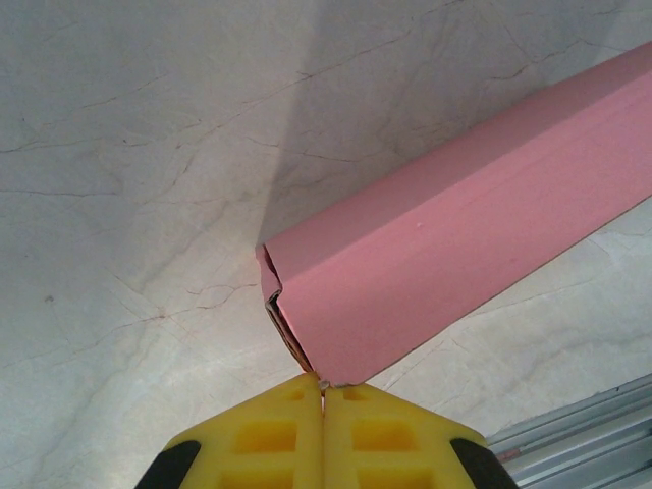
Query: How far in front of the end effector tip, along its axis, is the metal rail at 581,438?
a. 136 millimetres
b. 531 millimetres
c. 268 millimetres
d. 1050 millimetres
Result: a
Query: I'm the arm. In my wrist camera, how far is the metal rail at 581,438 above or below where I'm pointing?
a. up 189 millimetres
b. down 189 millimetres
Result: b
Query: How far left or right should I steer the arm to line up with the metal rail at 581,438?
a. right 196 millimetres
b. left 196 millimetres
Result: a
